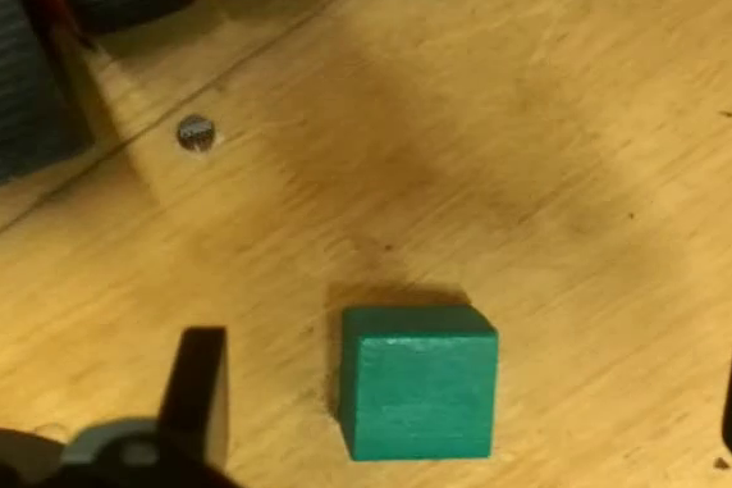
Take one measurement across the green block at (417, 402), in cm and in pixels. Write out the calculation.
Actual size: about 3.7 cm
Opposite edges: (417, 305), (417, 460)
Size in the image = 460 - 305 = 155 px
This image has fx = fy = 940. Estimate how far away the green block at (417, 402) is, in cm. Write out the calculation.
Distance from the camera = focal length * actual size / size in the image = 940 * 3.7 / 155 = 22.4 cm
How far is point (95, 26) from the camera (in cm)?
18.2
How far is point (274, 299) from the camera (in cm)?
23.7
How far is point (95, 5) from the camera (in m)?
0.177
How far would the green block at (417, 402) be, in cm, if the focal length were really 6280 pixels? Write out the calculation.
Distance from the camera = focal length * actual size / size in the image = 6280 * 3.7 / 155 = 149.9 cm
